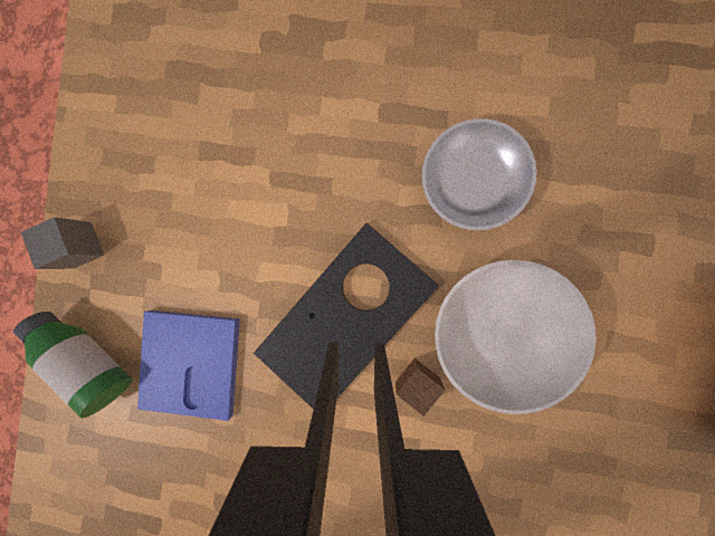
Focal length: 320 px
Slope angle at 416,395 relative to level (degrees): 0°
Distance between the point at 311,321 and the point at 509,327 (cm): 17.7 cm
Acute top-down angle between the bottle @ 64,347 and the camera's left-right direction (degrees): 42°
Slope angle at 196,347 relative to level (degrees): 0°
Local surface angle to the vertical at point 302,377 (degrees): 90°
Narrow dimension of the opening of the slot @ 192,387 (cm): 1.7 cm
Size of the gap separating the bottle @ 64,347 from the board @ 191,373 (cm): 0.8 cm
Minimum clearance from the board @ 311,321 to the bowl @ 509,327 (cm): 1.7 cm
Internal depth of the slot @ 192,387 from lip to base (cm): 0.4 cm
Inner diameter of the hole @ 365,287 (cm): 4.3 cm
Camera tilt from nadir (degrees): 5°
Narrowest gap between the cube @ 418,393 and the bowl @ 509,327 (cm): 0.9 cm
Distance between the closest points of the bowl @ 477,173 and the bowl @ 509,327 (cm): 2.9 cm
